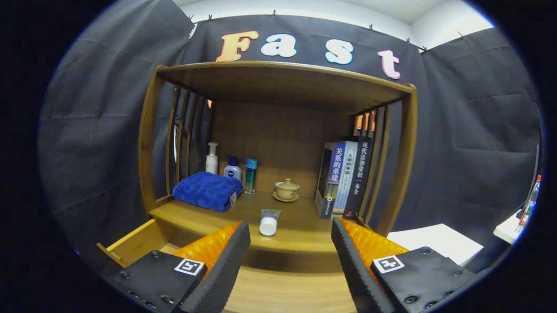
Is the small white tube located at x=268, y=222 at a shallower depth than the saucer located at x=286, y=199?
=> Yes
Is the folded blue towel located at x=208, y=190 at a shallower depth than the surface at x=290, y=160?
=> Yes
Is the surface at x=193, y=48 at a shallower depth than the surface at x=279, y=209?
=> No
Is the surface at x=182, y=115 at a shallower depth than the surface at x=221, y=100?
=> Yes
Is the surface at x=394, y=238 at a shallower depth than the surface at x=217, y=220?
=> No
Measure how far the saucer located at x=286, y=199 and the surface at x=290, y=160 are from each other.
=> 16.2 cm
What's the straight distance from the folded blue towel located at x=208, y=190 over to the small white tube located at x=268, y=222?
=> 21.5 cm
